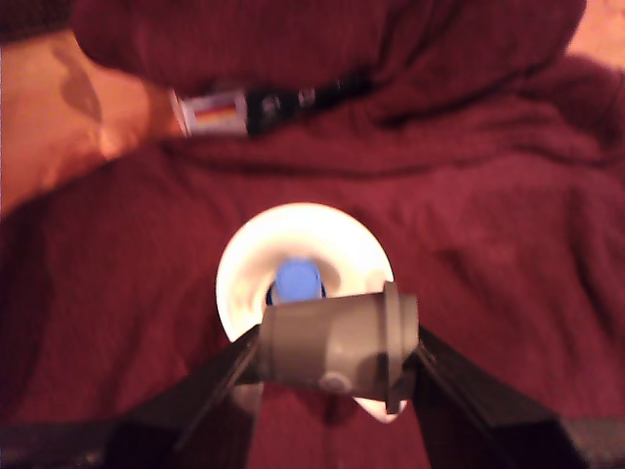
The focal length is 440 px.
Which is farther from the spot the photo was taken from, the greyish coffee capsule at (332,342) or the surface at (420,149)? surface at (420,149)
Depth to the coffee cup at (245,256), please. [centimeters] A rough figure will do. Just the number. 21
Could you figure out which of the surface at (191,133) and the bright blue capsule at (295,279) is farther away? surface at (191,133)
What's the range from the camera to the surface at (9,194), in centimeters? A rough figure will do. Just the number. 29
